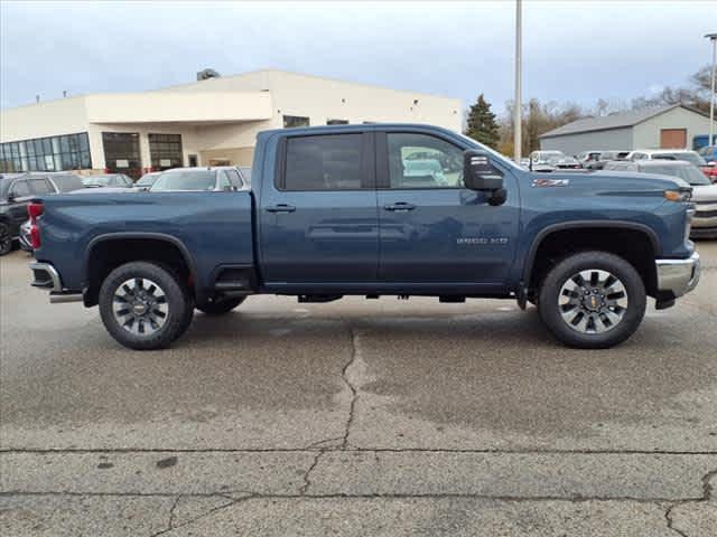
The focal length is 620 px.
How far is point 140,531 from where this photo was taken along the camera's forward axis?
303cm

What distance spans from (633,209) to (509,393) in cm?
198

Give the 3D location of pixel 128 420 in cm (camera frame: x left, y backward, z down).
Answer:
(164, -441, 108)

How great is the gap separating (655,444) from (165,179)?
1139cm

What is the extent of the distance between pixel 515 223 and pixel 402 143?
1.24 meters

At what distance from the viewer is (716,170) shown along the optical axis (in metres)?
17.3

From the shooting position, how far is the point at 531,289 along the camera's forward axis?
5.84m

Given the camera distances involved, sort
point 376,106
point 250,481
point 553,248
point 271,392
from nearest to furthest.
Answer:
1. point 250,481
2. point 271,392
3. point 553,248
4. point 376,106

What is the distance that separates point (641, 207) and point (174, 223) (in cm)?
412

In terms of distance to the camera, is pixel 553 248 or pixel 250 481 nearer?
pixel 250 481

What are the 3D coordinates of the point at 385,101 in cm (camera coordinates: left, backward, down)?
(-243, -5488, -1482)

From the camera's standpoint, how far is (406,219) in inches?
214

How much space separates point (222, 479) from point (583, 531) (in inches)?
75.5

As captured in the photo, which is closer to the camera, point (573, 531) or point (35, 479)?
point (573, 531)

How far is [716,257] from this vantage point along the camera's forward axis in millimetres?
10945

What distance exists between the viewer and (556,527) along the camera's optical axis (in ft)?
9.62

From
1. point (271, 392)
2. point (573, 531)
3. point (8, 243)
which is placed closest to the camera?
point (573, 531)

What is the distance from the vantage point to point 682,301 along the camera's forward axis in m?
7.55

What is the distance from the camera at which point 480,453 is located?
3705 millimetres

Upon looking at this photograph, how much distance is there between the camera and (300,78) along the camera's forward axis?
46.5m

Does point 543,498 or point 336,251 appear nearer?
point 543,498

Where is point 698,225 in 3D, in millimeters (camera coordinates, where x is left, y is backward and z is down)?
(-6883, -12555, -873)

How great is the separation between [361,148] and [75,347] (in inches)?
140
